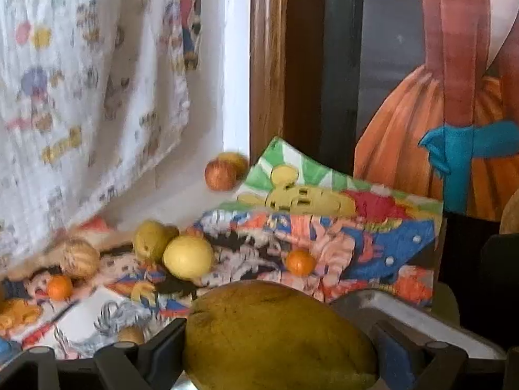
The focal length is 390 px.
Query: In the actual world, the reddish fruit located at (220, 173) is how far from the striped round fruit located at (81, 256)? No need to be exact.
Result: It's about 35 cm.
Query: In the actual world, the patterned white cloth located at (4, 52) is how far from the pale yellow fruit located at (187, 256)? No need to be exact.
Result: It's about 34 cm.
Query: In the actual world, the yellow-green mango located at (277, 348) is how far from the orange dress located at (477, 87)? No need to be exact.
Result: It's about 87 cm.
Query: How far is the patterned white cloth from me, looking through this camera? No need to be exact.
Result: 33 cm or so.
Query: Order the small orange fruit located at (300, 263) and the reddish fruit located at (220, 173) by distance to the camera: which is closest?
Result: The small orange fruit.
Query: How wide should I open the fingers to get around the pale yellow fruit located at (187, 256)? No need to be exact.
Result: Looks like 6 cm.
